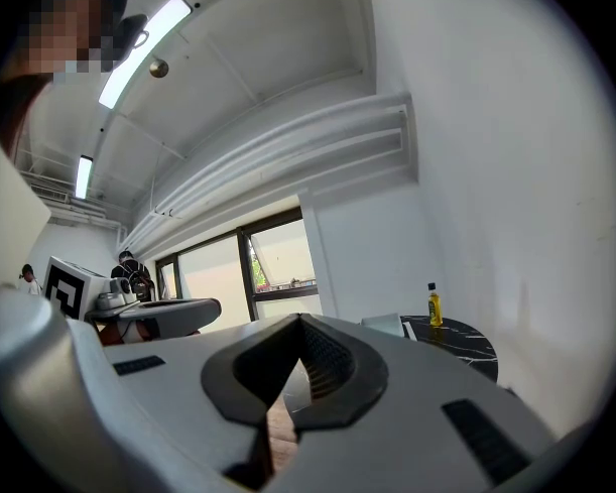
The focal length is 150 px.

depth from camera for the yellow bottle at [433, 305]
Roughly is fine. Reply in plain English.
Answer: The depth is 0.6 metres.
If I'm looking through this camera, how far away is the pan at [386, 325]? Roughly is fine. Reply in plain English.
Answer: I'd estimate 0.6 metres.
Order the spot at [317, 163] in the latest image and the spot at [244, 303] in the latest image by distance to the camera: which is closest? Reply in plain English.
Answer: It looks like the spot at [317, 163] in the latest image is nearer.
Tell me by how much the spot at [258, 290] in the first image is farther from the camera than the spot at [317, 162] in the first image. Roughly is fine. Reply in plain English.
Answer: The gap is 0.5 metres.
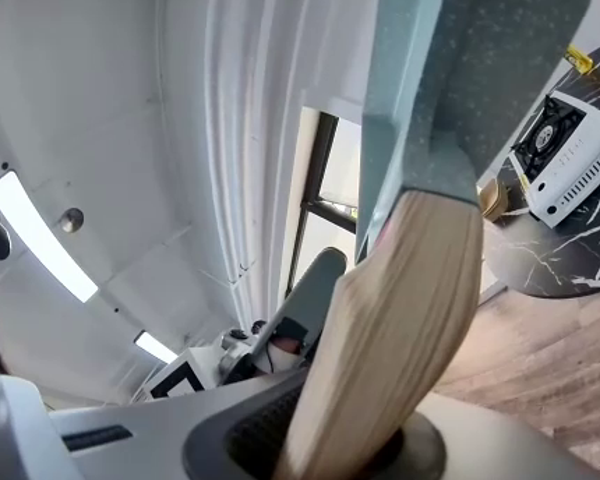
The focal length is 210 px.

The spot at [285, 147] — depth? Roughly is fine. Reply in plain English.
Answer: Looks like 1.5 metres.
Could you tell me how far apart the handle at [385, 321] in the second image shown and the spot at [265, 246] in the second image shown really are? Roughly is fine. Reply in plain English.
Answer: 2.4 metres or so.
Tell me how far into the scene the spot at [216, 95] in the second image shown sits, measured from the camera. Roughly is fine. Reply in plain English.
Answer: Roughly 0.9 metres.
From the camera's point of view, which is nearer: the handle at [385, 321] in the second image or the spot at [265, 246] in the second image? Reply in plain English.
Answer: Should be the handle at [385, 321] in the second image.
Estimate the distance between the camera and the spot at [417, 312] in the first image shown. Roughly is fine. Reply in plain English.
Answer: 1.0 metres from the camera.
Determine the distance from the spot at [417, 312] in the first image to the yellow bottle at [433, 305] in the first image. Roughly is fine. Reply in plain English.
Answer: About 0.6 metres.
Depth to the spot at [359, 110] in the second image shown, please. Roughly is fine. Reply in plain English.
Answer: Its depth is about 1.1 metres.
